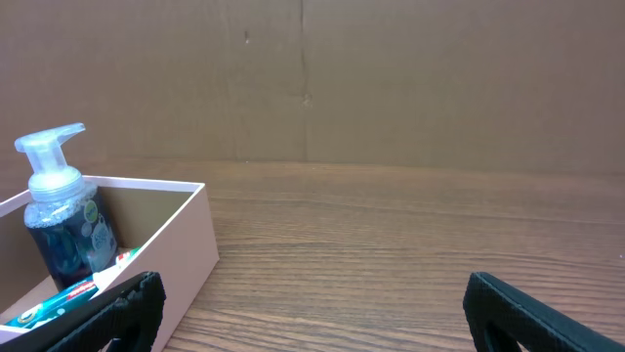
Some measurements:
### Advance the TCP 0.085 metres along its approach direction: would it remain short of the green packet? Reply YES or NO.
YES

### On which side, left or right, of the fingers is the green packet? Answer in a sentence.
In this image, the green packet sits on the gripper's left.

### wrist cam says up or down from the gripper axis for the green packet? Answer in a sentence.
Per the wrist feed, pointing the jaws at the green packet needs a move down.

